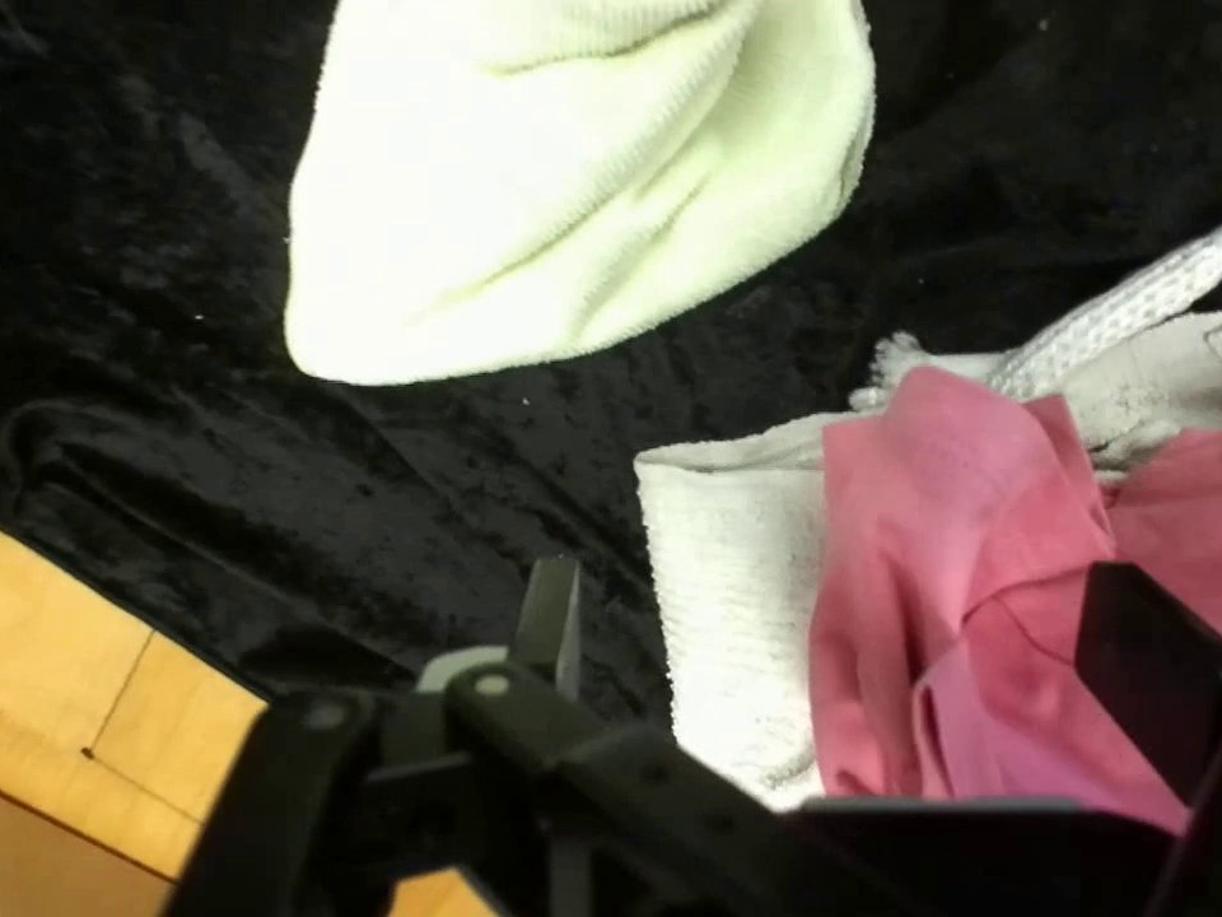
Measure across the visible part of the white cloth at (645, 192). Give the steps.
Physical span ≈ 15.6 cm
Edge pixels: (292, 192), (850, 192)
Span in the image = 850 − 292 = 558 px
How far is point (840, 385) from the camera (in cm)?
27.4
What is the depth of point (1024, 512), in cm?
20.8
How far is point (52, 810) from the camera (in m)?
0.39
